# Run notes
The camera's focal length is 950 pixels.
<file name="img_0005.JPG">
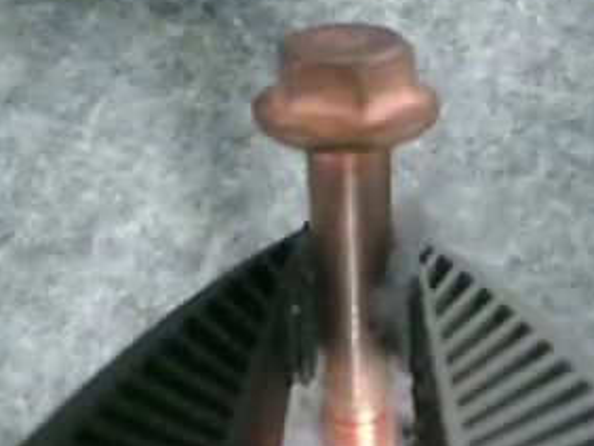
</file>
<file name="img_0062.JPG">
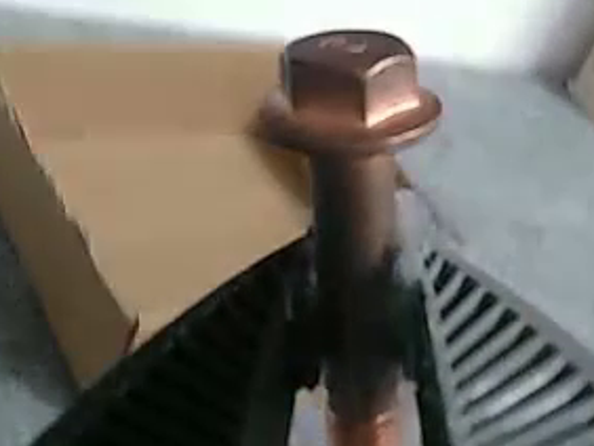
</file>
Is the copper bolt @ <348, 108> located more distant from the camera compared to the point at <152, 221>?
No.

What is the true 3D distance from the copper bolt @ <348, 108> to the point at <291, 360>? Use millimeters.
31 mm.

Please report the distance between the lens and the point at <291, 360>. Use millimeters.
115 mm.

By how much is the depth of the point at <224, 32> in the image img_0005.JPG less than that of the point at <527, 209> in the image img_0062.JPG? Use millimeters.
380 mm.

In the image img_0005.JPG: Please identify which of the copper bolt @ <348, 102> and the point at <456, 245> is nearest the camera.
The copper bolt @ <348, 102>.

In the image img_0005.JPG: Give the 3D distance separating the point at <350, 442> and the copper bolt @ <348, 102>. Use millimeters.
44 mm.

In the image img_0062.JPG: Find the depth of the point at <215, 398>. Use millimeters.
104 mm.

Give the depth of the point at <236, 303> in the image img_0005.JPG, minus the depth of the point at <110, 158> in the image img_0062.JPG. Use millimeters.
-311 mm.

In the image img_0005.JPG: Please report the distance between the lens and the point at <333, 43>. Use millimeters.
115 mm.

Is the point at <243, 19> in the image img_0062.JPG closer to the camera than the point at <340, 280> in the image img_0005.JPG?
No.

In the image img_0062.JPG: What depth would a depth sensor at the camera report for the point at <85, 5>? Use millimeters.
514 mm.

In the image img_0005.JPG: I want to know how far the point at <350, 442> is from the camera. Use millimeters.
123 mm.

